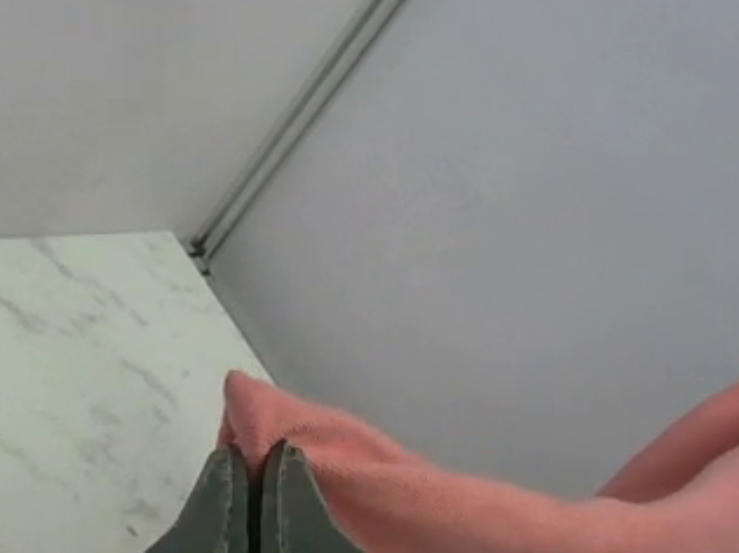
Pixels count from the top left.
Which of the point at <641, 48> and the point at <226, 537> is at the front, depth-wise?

the point at <226, 537>

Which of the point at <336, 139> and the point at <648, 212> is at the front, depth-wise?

the point at <648, 212>

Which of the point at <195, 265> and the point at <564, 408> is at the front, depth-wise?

the point at <564, 408>

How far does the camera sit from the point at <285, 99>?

approx. 103.7 centimetres

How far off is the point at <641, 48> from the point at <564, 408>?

approx. 33.9 centimetres

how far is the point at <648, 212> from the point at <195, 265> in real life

approx. 54.6 centimetres

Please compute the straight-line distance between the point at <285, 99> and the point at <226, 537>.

approx. 97.0 centimetres

